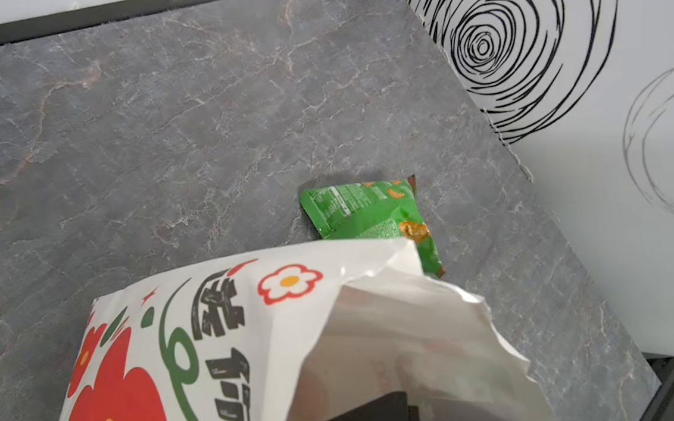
Is the point at (338, 220) located more distant from the camera compared to the point at (537, 11)?
no

For the point at (435, 104) and the point at (77, 221), which is farther from the camera?
the point at (435, 104)

How far is the point at (537, 11) to the point at (643, 128)? Roughly is fine.
0.20 m

Say the depth of the point at (327, 41). Roughly is fine.
0.58 m

how far away is the point at (521, 241) from the camera in this shot
Roughly is fine.
0.61 m

What distance is the point at (643, 128) from the camera at? Roughly is fine.
0.62 m

